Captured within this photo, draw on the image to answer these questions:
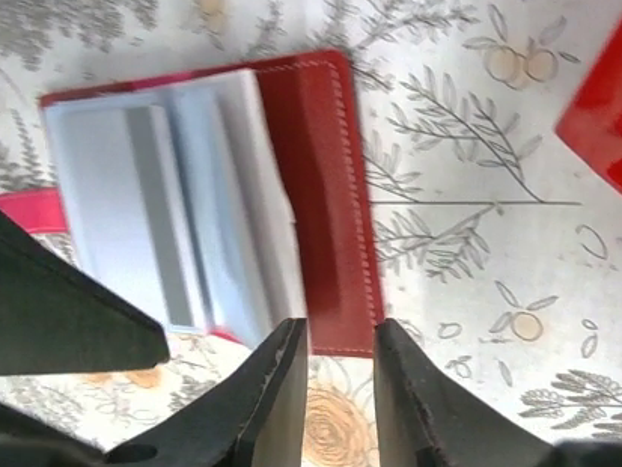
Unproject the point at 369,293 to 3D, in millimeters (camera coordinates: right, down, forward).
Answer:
(20, 20, 221)

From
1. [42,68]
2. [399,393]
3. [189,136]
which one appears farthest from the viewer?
[42,68]

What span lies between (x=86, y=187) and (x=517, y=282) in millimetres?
172

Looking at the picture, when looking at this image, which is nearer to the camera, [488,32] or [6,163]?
[488,32]

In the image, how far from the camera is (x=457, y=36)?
18.1cm

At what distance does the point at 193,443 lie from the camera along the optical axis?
0.078 m

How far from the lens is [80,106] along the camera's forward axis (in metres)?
0.256

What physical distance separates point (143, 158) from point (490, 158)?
0.128 metres

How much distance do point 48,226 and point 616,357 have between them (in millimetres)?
256

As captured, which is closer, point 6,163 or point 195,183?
point 195,183

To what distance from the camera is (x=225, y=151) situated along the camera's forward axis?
0.739 feet

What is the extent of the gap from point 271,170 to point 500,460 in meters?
0.156

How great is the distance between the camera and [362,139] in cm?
20.8

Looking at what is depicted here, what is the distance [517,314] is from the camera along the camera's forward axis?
19.4cm

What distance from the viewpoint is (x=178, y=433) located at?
0.083 metres

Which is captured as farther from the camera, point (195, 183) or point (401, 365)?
point (195, 183)

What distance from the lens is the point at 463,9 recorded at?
0.178 meters

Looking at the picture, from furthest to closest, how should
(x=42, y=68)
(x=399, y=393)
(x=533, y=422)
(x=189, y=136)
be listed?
(x=42, y=68), (x=189, y=136), (x=533, y=422), (x=399, y=393)

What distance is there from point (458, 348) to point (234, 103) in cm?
10.8

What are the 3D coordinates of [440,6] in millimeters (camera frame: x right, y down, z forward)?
(36, -63, 181)

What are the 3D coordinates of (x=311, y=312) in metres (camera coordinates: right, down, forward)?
(0.000, 0.029, 0.236)

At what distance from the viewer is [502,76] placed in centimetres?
17.7

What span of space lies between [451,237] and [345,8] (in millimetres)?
76
